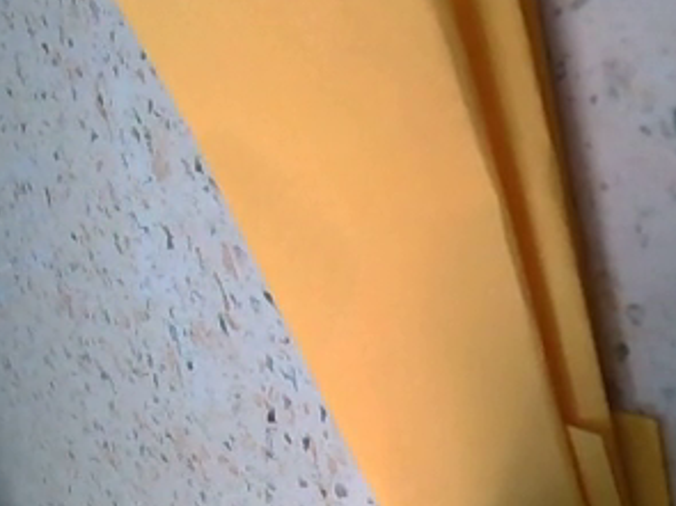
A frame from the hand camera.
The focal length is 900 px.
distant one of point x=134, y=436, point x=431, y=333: Point x=134, y=436
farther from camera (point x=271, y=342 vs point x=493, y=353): Point x=271, y=342
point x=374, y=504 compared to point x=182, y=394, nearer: Point x=374, y=504
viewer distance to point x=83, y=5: 14.3 cm
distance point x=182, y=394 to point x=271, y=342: 4.1 cm
